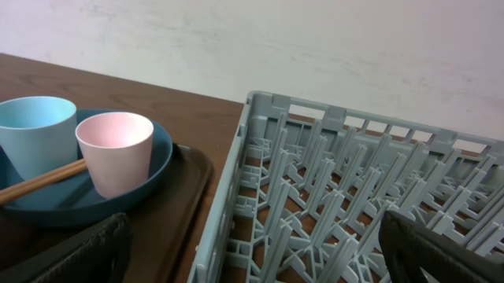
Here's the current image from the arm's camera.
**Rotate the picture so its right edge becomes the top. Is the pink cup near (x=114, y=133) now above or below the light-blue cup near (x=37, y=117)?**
above

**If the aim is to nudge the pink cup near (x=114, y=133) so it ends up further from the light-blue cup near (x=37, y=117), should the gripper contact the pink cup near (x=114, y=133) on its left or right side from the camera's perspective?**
left

